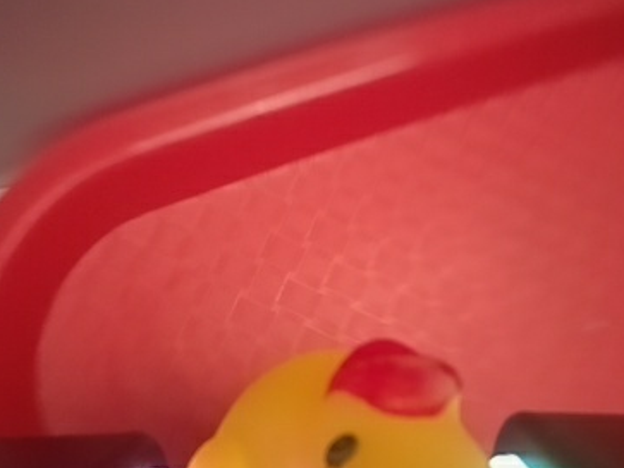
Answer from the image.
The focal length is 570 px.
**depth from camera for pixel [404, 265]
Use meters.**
0.138

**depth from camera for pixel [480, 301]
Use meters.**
0.138

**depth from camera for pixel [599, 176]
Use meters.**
0.146

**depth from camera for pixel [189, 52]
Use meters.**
0.123

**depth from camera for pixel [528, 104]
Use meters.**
0.148

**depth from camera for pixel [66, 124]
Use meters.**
0.127

